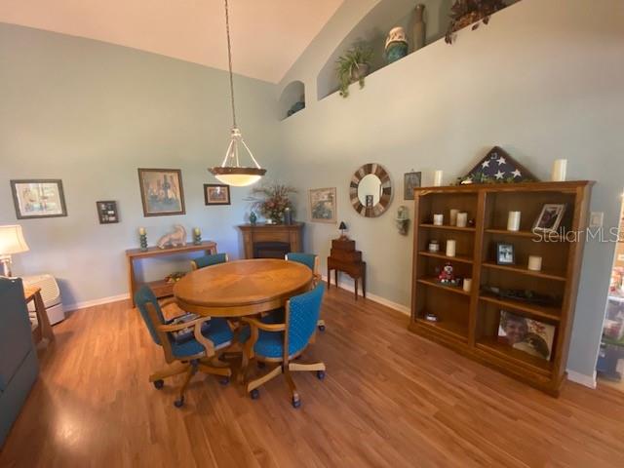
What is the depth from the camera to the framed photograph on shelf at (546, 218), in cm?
201.0
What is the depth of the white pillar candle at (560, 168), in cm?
187.3
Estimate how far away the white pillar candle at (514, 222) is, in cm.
211.9
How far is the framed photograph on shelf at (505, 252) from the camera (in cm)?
229.1
